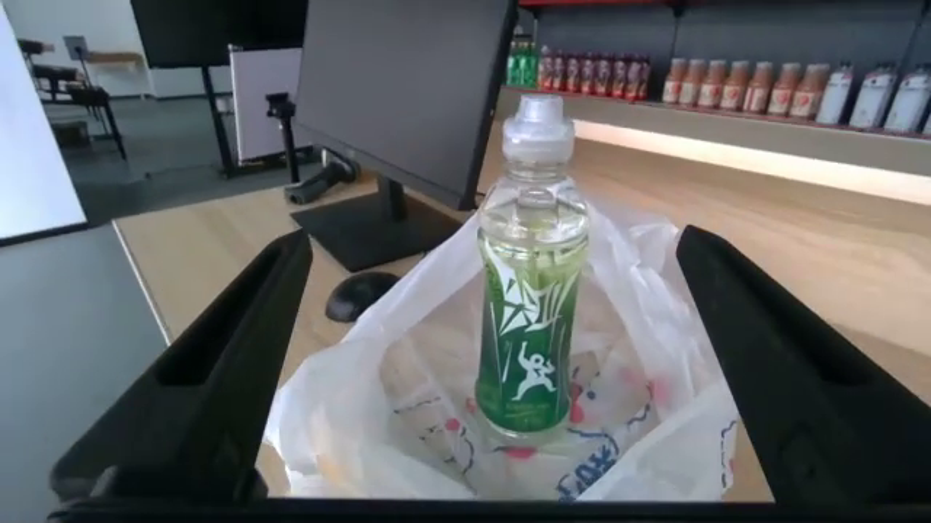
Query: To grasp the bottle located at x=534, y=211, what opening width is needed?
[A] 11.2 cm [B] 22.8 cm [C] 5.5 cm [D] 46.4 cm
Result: C
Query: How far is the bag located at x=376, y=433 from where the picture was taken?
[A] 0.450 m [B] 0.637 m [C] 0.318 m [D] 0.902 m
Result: C
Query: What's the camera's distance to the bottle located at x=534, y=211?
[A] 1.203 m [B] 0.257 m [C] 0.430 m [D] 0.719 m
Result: B
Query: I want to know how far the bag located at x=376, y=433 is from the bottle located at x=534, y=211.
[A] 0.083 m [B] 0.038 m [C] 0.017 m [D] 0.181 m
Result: D
